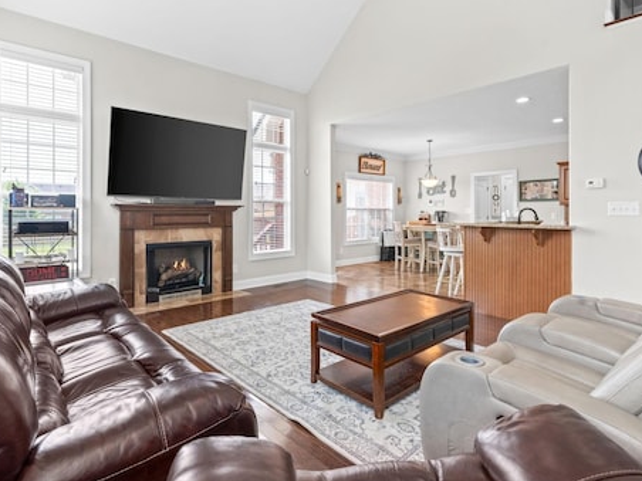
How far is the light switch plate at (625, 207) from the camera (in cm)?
335.5
